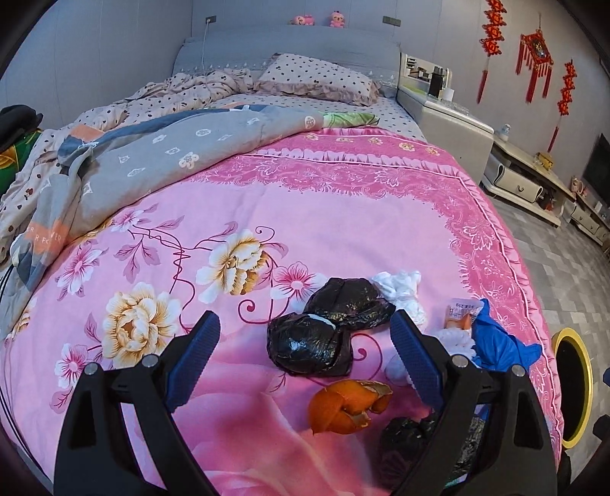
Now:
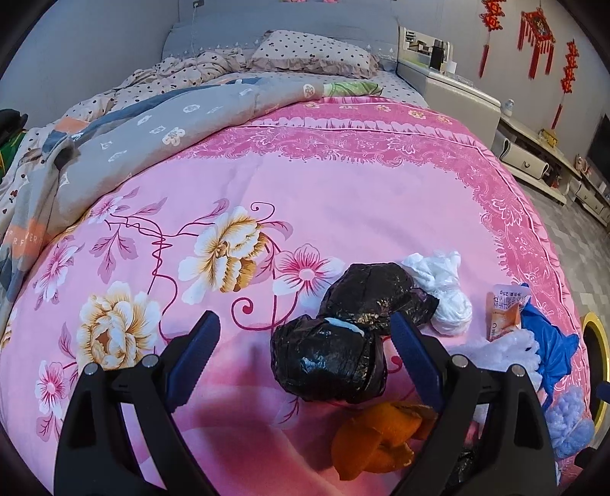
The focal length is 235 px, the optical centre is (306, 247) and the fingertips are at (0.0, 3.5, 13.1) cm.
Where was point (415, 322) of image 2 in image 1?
[379, 323]
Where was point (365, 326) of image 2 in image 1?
[336, 321]
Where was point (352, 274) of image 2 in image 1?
[330, 285]
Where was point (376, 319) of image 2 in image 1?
[345, 317]
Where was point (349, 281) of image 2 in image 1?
[327, 290]
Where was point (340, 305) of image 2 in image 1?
[318, 306]
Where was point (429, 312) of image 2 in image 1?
[389, 316]
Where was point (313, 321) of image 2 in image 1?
[298, 315]
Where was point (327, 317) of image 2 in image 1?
[309, 313]
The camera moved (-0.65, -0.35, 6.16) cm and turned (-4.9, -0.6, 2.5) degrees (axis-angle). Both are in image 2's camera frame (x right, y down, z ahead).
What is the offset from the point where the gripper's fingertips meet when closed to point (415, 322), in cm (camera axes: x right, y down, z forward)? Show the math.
Match in image 1: (379, 323)
Lens distortion: too large to triangulate
Depth by eye ≈ 14.9 cm
Right of the camera ≈ 7.9 cm
Down from the camera ≈ 5.3 cm
Offset = (right, down, depth) - fingertips = (7.9, 5.3, 14.9) - (0.0, 3.5, 13.1) = (7.9, 1.8, 1.8) cm
Is that point where the fingertips would close? no
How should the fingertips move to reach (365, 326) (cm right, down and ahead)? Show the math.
Match in image 1: (336, 321)
Lens distortion: small
Corrected for the turn = (336, 321) rotated by (4.9, 0.6, -2.5) degrees = (341, 298)
Disparity in y = 298 - 326 = -28 px
Pixels from centre = 298 - 247 = 51 px
Depth = (focal length · move down - pixels from centre · move ahead) / disparity = (235 · (-0.35) - 51 · 6.16) / (-28) = (-82.25 - 314.16) / (-28) = -396.41 / (-28) = 14.2 cm
Right of the camera ≈ 3.8 cm
Down from the camera ≈ 5.0 cm
Offset = (right, down, depth) - fingertips = (3.8, 5.0, 14.2) - (0.0, 3.5, 13.1) = (3.8, 1.5, 1.1) cm
Is that point where the fingertips would close? maybe
